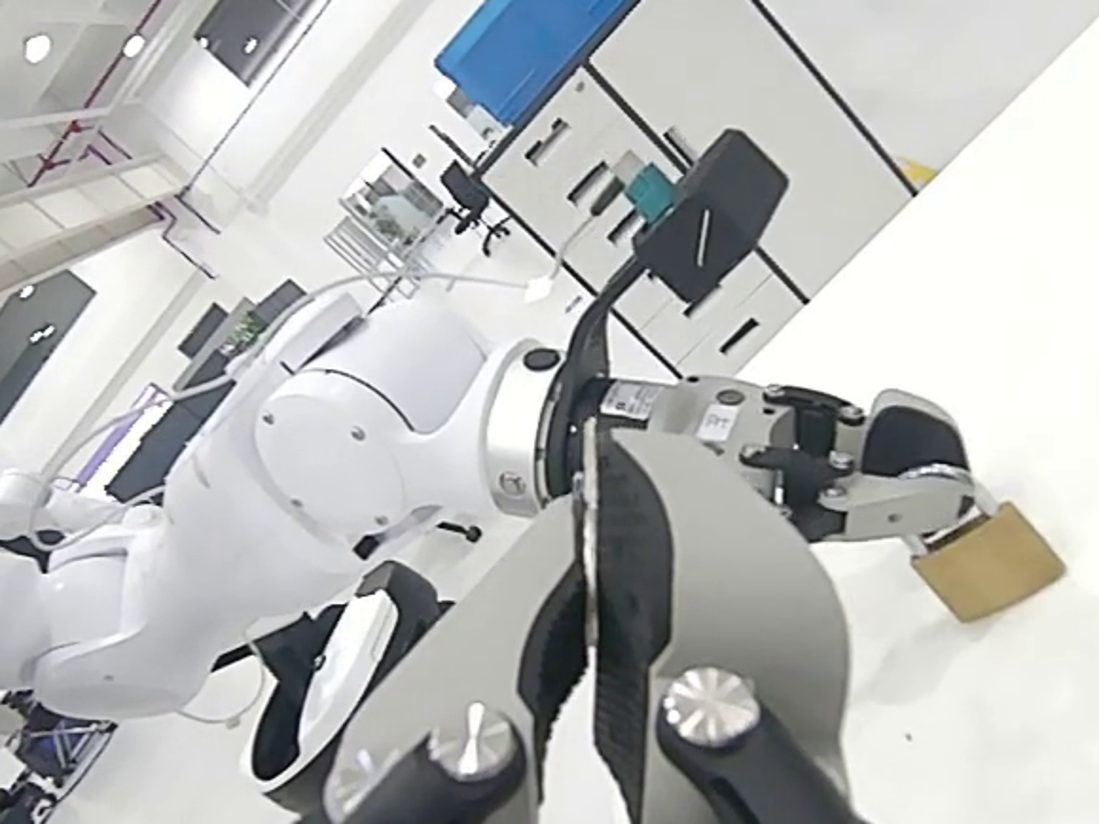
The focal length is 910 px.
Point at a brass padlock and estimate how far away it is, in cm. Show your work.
Pixel: (990, 563)
Edge pixels: (943, 600), (1029, 523)
Apparent size = √((1029 − 943)² + (600 − 523)²) = 115 px
Actual size ≈ 4.3 cm
Depth = focal length × actual size ÷ apparent size = 910 × 4.3 ÷ 115 = 34.0 cm
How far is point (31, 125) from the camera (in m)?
5.789
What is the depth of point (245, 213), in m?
6.012
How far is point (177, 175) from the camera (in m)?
6.157
